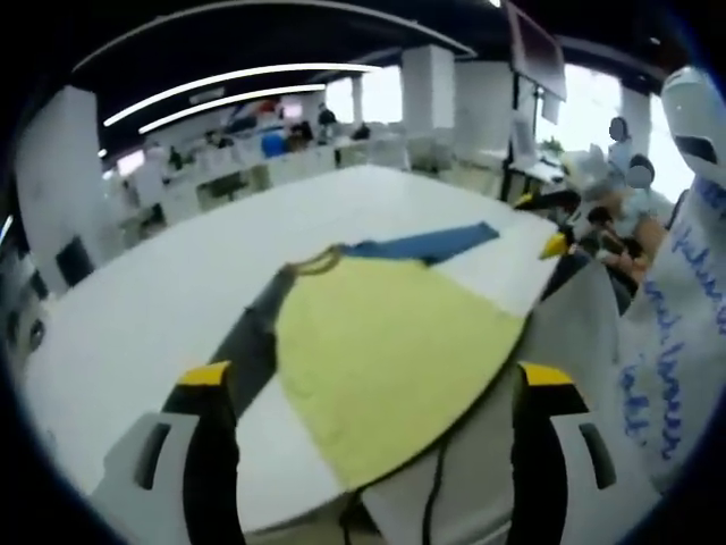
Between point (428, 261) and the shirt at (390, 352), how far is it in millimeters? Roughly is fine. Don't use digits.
two hundred forty-seven millimetres
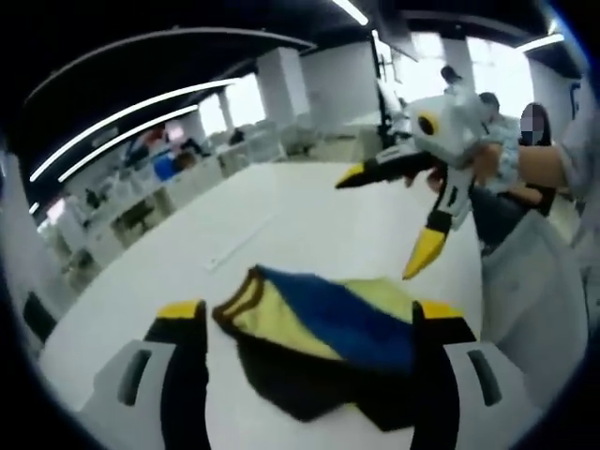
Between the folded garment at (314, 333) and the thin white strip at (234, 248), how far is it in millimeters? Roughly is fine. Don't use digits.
three hundred thirty-three millimetres
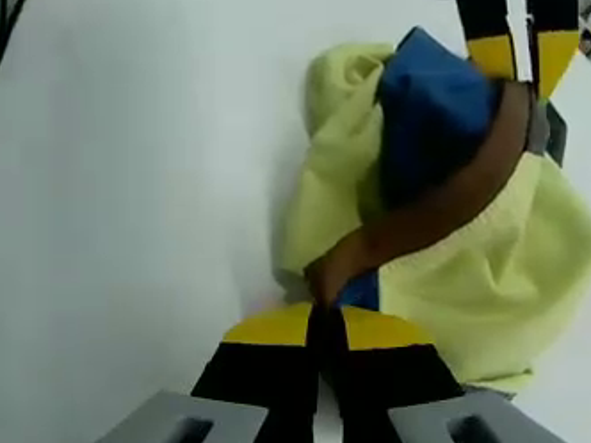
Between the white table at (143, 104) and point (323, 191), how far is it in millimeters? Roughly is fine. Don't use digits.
one hundred four millimetres
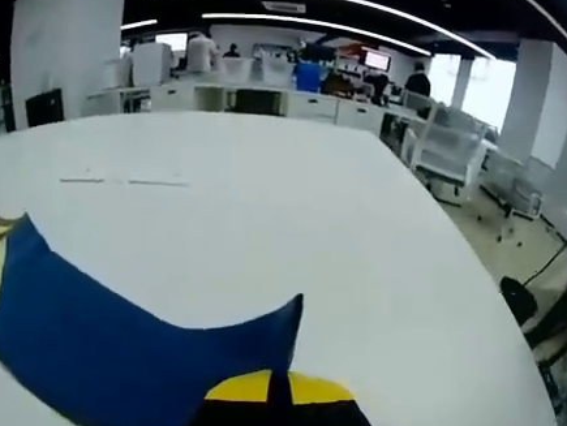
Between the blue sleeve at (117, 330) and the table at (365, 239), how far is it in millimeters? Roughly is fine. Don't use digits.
two hundred ninety-one millimetres
